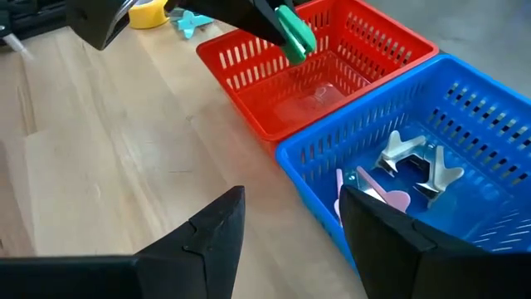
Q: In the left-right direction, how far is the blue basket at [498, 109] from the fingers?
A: Looks like 139 millimeters right.
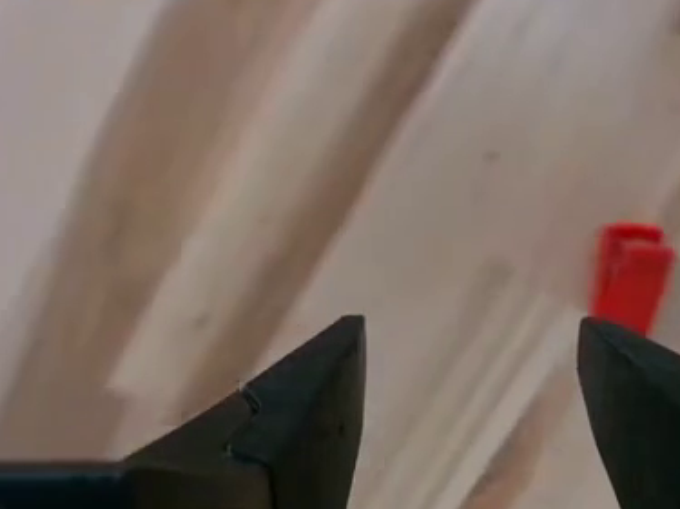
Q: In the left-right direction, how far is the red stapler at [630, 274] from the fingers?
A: Looks like 56 millimeters right.
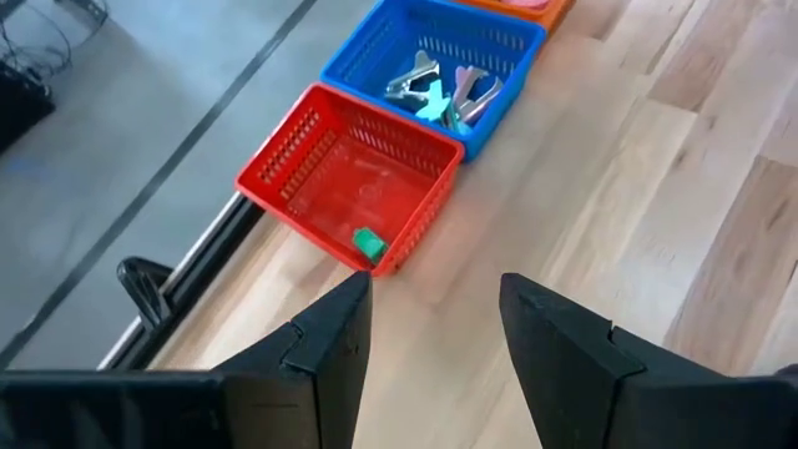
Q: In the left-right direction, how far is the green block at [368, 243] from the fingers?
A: Looks like 36 millimeters left.
